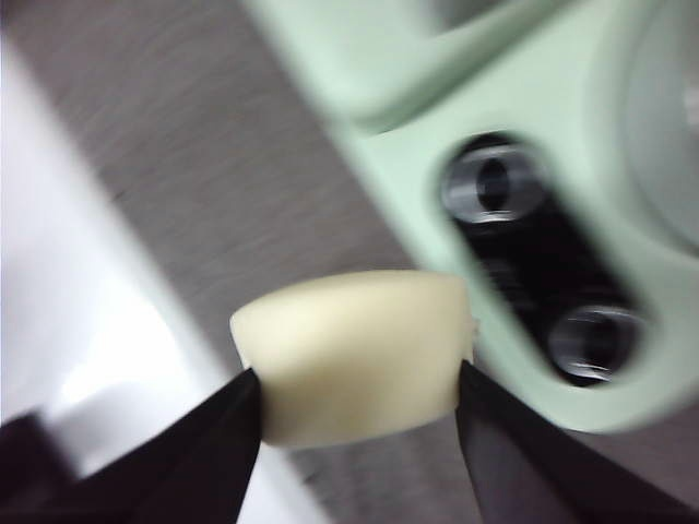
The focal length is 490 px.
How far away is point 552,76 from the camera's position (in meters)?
0.22

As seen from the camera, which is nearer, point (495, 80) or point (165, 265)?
point (495, 80)

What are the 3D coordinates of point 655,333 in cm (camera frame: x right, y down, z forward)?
(13.6, 3.4, 22.6)

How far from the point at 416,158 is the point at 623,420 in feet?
0.52

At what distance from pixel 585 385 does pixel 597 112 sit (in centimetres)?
12.5

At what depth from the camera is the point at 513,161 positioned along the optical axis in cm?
22.8

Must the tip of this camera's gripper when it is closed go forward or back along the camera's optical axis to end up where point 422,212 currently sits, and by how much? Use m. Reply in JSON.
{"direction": "forward", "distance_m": 0.112}

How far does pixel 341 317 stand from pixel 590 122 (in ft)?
0.58

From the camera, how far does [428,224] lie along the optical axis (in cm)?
23.5

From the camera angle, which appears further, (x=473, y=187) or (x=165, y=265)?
(x=165, y=265)

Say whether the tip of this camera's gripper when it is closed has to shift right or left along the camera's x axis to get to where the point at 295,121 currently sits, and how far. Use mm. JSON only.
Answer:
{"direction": "left", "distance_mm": 39}

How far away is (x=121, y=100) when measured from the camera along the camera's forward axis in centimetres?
31.1

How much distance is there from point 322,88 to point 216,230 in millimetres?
136

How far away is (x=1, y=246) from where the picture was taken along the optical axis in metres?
0.33

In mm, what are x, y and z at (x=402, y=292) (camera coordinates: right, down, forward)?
(9, 7, 105)

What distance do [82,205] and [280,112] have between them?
0.14m

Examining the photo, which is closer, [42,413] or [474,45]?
[474,45]

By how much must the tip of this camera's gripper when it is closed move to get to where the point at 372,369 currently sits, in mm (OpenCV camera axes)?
(2, -7, -22)

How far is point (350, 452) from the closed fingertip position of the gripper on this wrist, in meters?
0.20

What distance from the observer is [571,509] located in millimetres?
67

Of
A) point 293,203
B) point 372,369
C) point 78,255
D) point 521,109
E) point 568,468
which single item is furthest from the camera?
point 78,255

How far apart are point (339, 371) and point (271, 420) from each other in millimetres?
20

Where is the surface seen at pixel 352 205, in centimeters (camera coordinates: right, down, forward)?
(-0.4, -3.3, 29.6)

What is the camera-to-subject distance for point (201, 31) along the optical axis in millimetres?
300

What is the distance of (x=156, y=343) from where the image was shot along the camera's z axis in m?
0.32

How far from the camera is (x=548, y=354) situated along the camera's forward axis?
231 millimetres

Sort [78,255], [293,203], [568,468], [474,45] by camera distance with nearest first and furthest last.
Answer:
[568,468] < [474,45] < [293,203] < [78,255]
